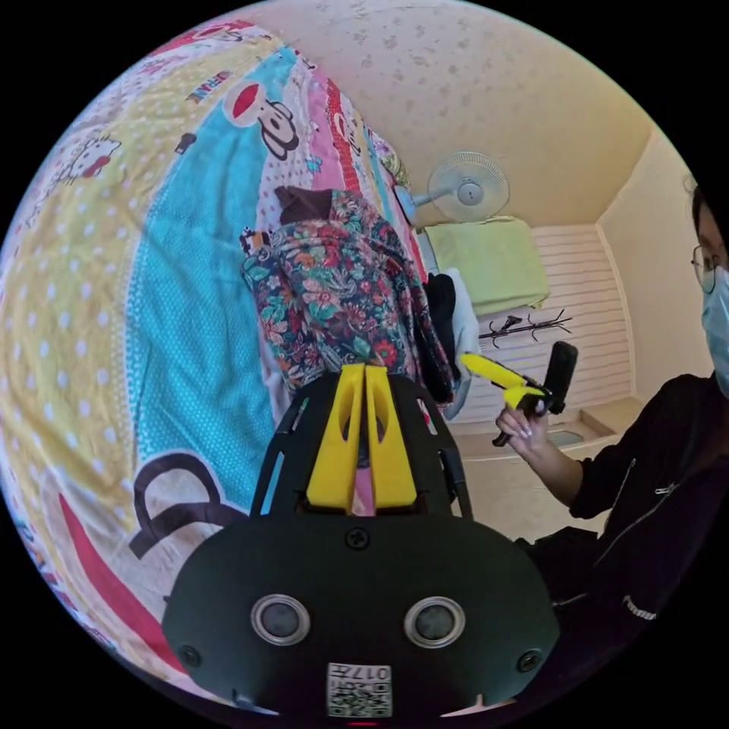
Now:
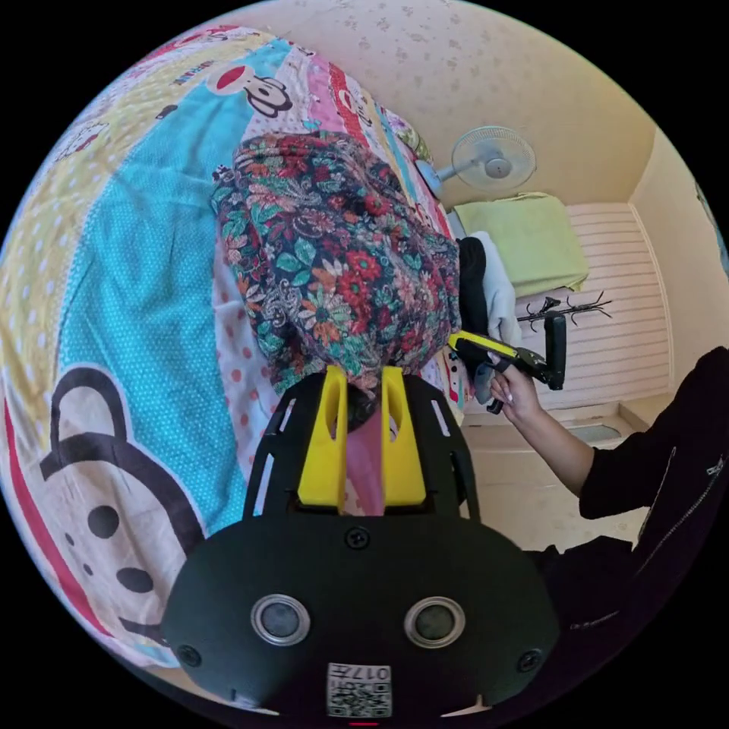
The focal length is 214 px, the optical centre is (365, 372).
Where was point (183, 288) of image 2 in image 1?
[240, 369]
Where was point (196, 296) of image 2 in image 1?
[251, 375]
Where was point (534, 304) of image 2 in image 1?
[497, 321]
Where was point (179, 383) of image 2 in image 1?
[255, 450]
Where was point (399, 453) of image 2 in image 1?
moved
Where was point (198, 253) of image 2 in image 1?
[247, 335]
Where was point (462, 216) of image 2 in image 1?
[431, 238]
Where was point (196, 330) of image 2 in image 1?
[258, 407]
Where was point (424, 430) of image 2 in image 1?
moved
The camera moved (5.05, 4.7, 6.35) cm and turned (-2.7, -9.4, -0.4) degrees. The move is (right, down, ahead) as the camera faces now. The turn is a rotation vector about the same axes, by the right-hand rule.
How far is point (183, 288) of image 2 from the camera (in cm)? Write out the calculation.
In image 1: (240, 369)
Lens distortion: too large to triangulate
Estimated depth ≈ 10.7 cm
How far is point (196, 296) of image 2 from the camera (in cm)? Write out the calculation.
In image 1: (251, 375)
Lens distortion: too large to triangulate
Estimated depth ≈ 11.6 cm
